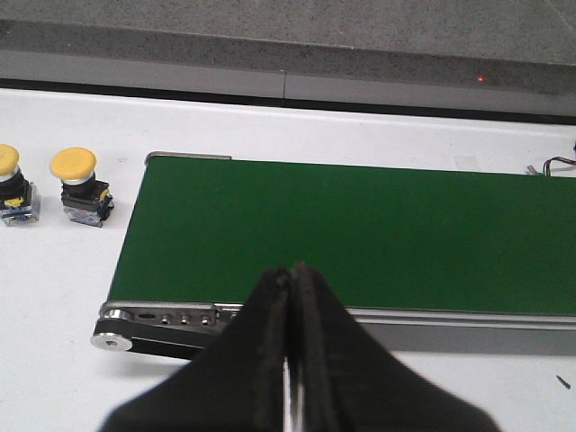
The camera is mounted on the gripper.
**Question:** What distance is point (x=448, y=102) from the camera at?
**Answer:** 590mm.

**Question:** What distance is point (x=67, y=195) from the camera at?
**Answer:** 408mm.

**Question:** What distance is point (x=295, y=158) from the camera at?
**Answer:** 522mm.

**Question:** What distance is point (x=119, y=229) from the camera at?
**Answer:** 437mm.

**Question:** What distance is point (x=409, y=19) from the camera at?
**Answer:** 572mm.

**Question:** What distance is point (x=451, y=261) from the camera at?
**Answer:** 359mm.

